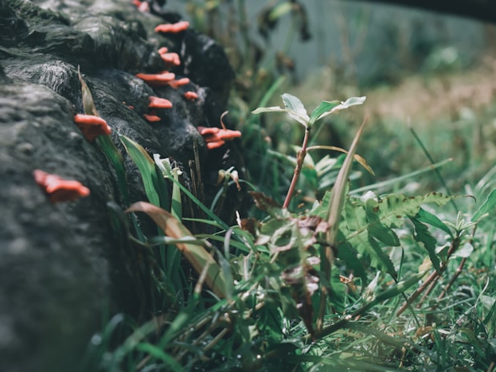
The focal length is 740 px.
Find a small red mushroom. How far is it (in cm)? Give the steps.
Position in the image: (60, 187)
Edges: (33, 175), (86, 196)
Size in the image = sqrt((86 - 33)^2 + (196 - 175)^2) = 57 px
Actual size ≈ 3.6 cm
Depth = focal length * actual size / size in the image = 740 * 3.6 / 57 = 46.7 cm
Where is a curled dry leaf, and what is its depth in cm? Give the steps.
Position in the image: (184, 247)
Edges: (142, 201), (225, 293)
Size in the image = sqrt((225 - 142)^2 + (293 - 201)^2) = 124 px
Actual size ≈ 8.9 cm
Depth = focal length * actual size / size in the image = 740 * 8.9 / 124 = 53.1 cm
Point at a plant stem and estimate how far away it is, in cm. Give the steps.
Position in the image: (297, 169)
Edges: (285, 209), (309, 128)
Size in the image = sqrt((309 - 285)^2 + (209 - 128)^2) = 84 px
Actual size ≈ 6.7 cm
Depth = focal length * actual size / size in the image = 740 * 6.7 / 84 = 59.0 cm
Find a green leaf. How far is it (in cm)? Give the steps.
Position in the image: (379, 221)
Edges: (340, 249), (440, 193)
Size in the image = sqrt((440 - 340)^2 + (249 - 193)^2) = 115 px
Actual size ≈ 8.7 cm
Depth = focal length * actual size / size in the image = 740 * 8.7 / 115 = 56.0 cm
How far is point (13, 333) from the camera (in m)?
0.388
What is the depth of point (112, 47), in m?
0.741
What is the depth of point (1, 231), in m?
0.423
